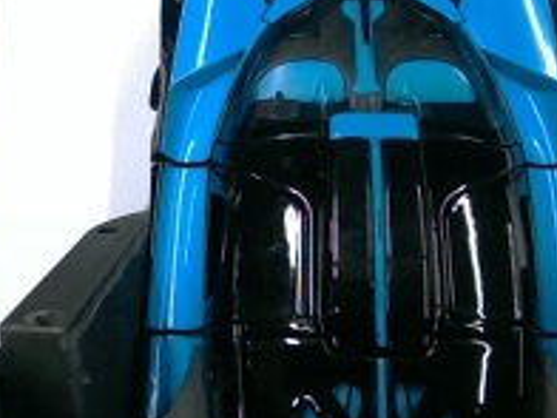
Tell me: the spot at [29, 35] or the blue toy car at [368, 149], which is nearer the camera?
the blue toy car at [368, 149]
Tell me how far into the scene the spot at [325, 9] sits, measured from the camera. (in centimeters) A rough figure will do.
approximately 8 centimeters
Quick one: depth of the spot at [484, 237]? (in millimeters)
approximately 75 millimeters
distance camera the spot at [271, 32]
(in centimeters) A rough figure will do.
approximately 8 centimeters
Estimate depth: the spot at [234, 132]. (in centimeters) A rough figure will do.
approximately 8 centimeters
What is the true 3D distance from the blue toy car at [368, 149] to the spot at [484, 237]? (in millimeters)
approximately 18 millimeters
